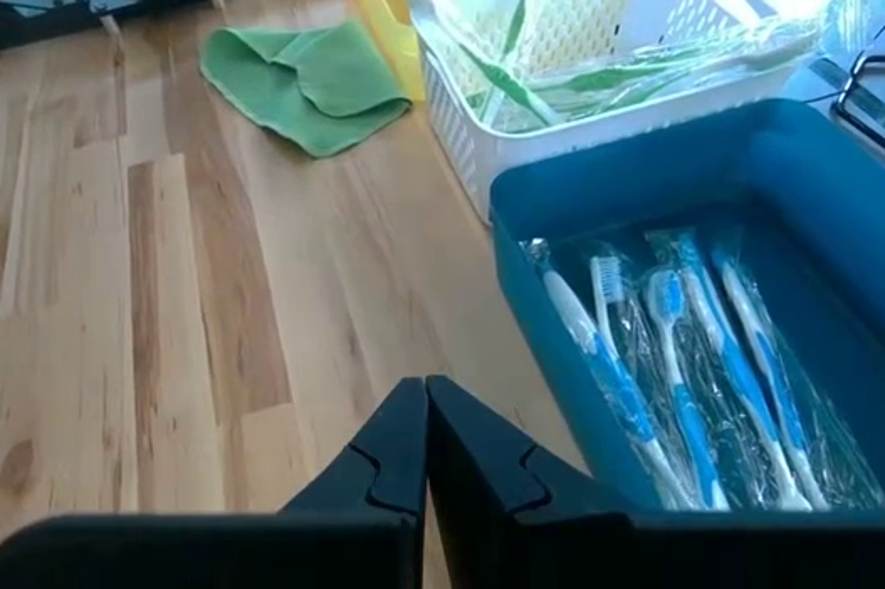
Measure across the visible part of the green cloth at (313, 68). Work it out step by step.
Actual size ≈ 12.2 cm
Endpoints: (245, 113), (366, 35)
Apparent size = √((366 − 245)² + (113 − 35)²) = 144 px
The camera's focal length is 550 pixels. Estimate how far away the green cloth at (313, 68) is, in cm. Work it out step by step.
Depth = focal length × actual size ÷ apparent size = 550 × 12.2 ÷ 144 = 46.6 cm
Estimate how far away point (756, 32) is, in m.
0.275
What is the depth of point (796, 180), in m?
0.304
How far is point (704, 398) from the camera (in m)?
0.271
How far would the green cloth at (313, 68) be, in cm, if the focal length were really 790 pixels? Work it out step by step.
Depth = focal length × actual size ÷ apparent size = 790 × 12.2 ÷ 144 = 66.9 cm
